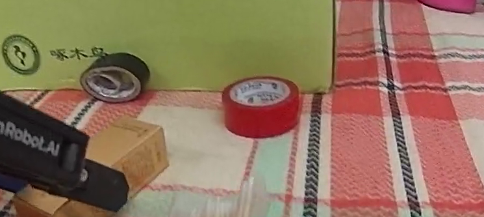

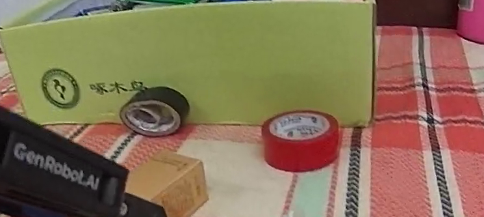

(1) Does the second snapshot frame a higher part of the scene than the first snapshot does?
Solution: yes
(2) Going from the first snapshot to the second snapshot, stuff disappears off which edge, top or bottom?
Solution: bottom
